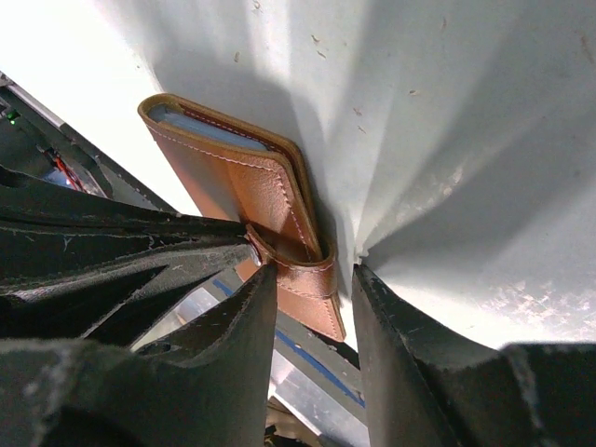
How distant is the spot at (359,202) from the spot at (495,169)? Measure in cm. About 4.6 cm.
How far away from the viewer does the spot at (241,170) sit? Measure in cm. About 12.4 cm.
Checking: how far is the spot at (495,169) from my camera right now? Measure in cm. About 7.7 cm.
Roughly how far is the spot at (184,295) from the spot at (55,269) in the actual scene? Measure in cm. About 6.0 cm.
